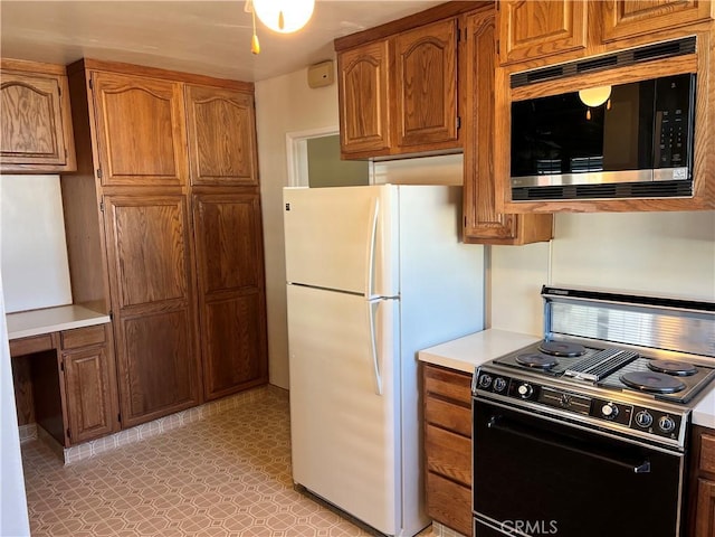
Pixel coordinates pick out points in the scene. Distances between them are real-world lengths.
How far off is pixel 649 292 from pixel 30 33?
3.10 meters

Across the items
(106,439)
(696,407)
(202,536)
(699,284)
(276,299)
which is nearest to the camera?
(696,407)

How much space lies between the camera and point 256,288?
403 cm

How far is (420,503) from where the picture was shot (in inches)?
97.7

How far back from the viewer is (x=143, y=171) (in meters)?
3.39

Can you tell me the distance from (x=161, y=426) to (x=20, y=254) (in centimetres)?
143

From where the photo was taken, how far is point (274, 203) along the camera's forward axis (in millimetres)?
3932

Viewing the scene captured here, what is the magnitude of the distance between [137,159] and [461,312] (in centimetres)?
220

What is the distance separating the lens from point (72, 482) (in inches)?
119

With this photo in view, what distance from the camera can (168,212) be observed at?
3.52 m

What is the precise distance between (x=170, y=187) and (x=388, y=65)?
1.69 m

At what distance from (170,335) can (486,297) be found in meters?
2.10

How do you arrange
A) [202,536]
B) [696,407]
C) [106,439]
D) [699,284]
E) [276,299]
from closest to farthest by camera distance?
[696,407], [699,284], [202,536], [106,439], [276,299]

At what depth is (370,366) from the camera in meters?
2.35

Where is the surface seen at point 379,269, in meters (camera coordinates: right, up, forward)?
(0.09, 0.00, 2.27)

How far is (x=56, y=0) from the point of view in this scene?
2242mm

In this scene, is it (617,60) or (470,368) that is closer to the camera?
(617,60)

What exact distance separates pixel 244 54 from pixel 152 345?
6.27ft

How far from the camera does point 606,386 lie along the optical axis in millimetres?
1874

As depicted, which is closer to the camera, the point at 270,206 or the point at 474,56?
the point at 474,56

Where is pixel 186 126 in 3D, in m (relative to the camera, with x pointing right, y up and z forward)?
(-1.14, 0.94, 3.57)

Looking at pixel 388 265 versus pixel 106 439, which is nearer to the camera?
pixel 388 265

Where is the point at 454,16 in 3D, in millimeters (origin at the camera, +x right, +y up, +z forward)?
(429, 1117, 2389)
